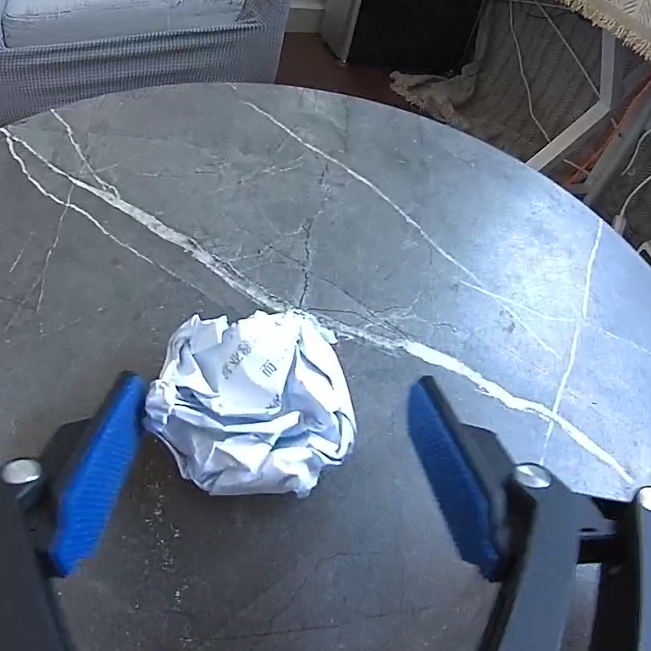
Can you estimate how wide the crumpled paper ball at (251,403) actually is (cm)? Roughly 5.2cm.
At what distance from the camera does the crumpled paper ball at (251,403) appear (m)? Maybe 0.106m.
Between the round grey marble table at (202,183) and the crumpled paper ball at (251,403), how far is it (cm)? Around 11.7cm.
